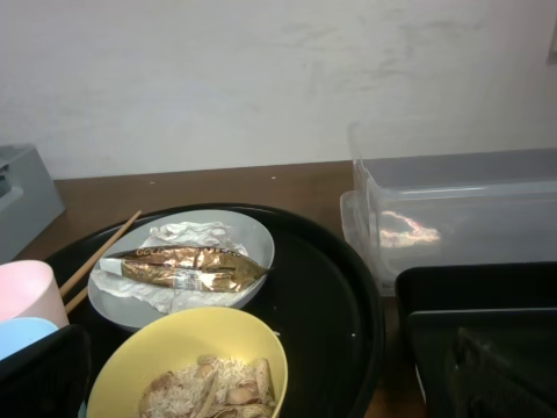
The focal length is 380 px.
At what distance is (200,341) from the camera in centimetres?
27.7

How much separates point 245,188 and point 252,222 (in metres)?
0.14

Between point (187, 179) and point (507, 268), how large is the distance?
0.46 metres

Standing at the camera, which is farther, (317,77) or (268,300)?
(317,77)

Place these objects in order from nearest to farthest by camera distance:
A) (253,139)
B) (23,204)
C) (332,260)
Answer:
(332,260) < (23,204) < (253,139)

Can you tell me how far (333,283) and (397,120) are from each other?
327mm

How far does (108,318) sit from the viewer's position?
0.32m

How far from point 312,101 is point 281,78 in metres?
0.06

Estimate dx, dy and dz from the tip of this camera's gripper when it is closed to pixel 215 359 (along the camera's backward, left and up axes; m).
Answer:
(-0.183, 0.044, -0.077)

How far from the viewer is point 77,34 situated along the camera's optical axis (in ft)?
1.77

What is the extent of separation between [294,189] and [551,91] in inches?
15.39

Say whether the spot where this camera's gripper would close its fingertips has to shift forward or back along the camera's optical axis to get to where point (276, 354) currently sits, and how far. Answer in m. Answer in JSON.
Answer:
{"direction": "forward", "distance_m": 0.151}

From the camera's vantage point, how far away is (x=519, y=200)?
0.28 m

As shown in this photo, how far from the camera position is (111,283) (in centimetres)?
36.8

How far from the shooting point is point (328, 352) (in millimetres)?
290

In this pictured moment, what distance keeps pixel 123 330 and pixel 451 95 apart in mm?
526

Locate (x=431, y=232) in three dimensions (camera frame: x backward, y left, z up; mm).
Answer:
(-307, -123, -19)

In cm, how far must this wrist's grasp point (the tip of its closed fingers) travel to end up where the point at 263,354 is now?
17.7

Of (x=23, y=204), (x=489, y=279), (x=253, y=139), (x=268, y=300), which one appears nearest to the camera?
(x=489, y=279)

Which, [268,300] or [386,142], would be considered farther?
[386,142]

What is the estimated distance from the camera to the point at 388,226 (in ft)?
1.01

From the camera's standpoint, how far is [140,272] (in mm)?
357

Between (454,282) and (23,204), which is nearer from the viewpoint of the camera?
(454,282)

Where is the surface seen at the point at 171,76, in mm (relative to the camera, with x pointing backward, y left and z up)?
(-563, 163, 201)

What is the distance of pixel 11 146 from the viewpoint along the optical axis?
513 mm

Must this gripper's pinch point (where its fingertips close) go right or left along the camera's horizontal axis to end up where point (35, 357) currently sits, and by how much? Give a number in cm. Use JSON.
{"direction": "left", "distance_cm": 4.5}

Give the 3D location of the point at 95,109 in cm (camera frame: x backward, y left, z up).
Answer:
(-59.6, 29.5, 16.0)
